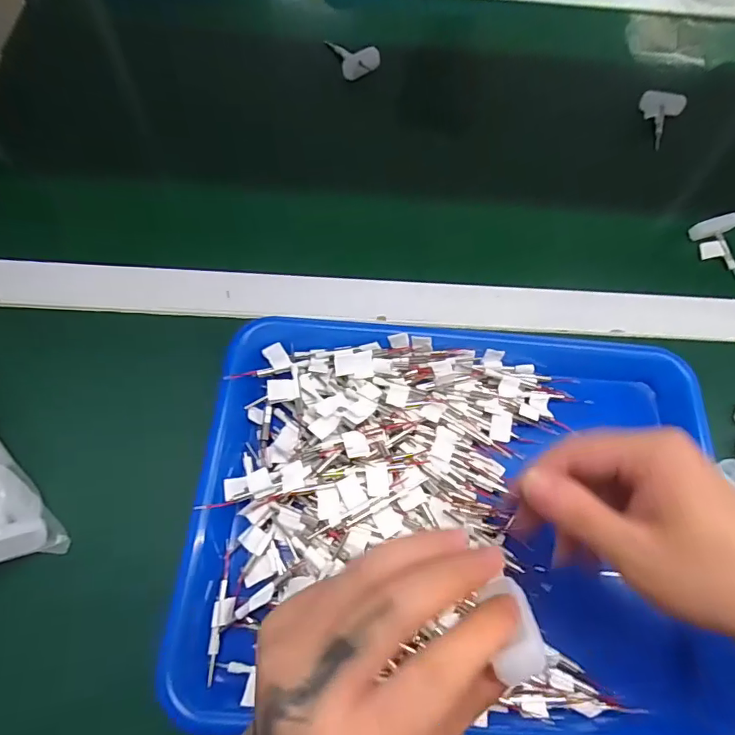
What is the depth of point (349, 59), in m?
0.512
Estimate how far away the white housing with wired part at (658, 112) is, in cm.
50.7
